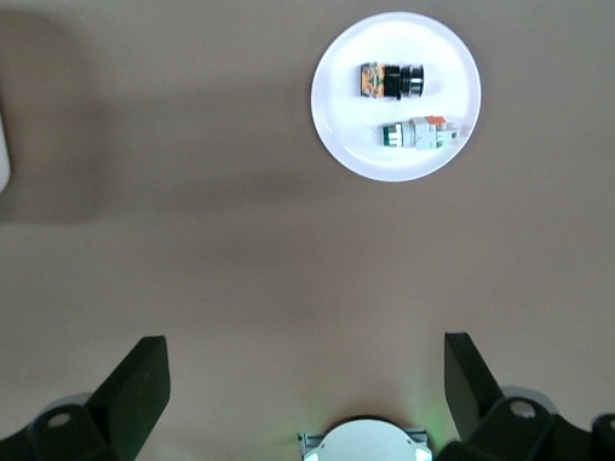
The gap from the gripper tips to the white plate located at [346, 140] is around 0.388 meters.
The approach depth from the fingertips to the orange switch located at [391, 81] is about 0.346 meters.
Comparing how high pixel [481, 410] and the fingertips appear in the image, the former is lower.
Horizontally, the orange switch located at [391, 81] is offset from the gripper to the right.
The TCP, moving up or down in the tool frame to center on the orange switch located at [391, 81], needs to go 0.116 meters up.
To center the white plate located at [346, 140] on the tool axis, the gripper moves 0.026 meters right and 0.052 meters up.
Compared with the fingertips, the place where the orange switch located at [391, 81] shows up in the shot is higher.
